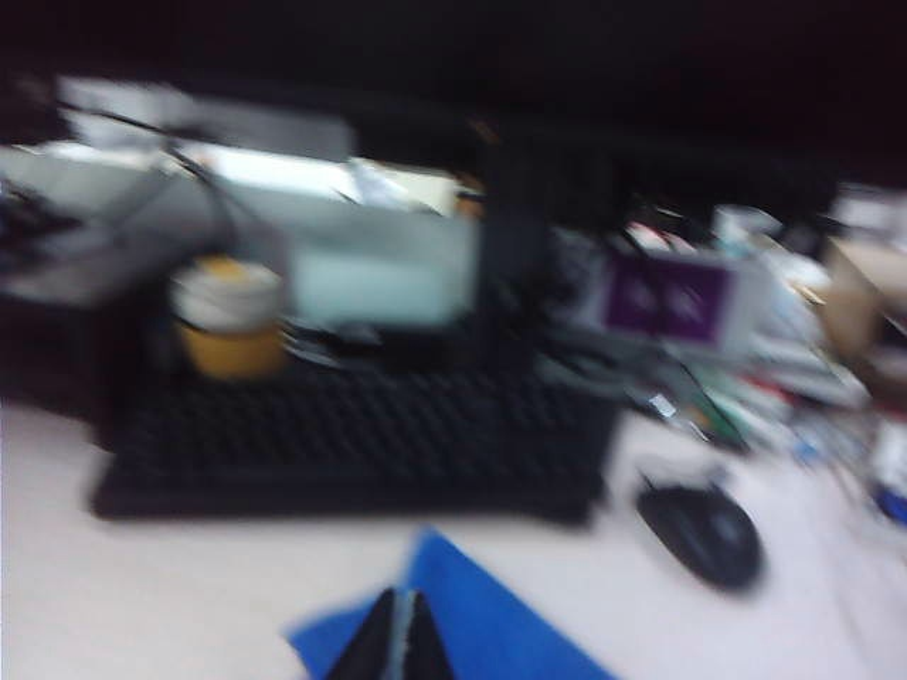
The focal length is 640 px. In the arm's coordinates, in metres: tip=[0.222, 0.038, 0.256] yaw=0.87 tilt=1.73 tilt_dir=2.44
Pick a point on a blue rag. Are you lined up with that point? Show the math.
Blue rag: pixel (466, 611)
Where the gripper would land if lowered straight down: below the image
Offset right in the image ~ 0.024 m
Offset up in the image ~ 0.222 m
Image right, in the arm's axes = (cos(yaw), sin(yaw)) = (cos(0.87), sin(0.87)) = (0.645, 0.764)
Image up, in the arm's axes = (-sin(yaw), cos(yaw)) = (-0.764, 0.645)
Move = offset right * image right + offset up * image up = 0.024 * (0.645, 0.764) + 0.222 * (-0.764, 0.645) = (-0.154, 0.162) m
Target = tip + move = (0.222, 0.038) + (-0.154, 0.162) = (0.068, 0.200) m
Distance to move = sqrt((-0.154)**2 + 0.162**2) = 0.224 m
Lined up (within 0.02 m)? 0.224 >= 0.02, so no
